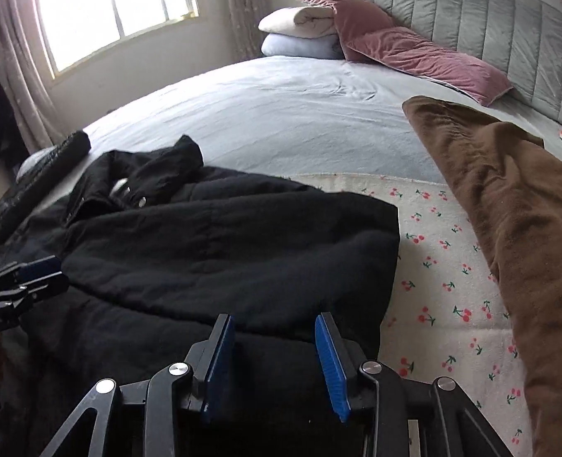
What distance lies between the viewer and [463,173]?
23.0cm

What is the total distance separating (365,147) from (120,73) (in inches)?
83.34

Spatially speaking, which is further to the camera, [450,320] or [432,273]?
[432,273]

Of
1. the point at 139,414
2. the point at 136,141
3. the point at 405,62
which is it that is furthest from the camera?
the point at 405,62

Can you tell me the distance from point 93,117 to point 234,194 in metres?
2.14

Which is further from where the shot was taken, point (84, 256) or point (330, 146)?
point (330, 146)

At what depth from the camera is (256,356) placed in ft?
0.41

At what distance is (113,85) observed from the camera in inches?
57.86

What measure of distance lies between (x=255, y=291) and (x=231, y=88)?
767 millimetres

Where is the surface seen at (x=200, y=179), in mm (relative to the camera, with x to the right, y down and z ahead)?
(-93, -58, 281)

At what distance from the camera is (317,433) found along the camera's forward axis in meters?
0.10

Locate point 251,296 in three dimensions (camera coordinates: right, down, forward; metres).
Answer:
(-0.019, 0.043, 0.155)

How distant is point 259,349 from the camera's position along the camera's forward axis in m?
0.13

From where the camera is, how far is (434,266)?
0.19 meters

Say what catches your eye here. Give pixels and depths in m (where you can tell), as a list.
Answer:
- brown blanket [524, 233]
- cherry-print cloth [440, 295]: 0.171 m
- grey headboard [502, 25]
- window [109, 5]

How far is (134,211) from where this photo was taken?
0.23m

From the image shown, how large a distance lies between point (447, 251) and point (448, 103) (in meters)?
0.30

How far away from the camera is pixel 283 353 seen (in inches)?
4.96
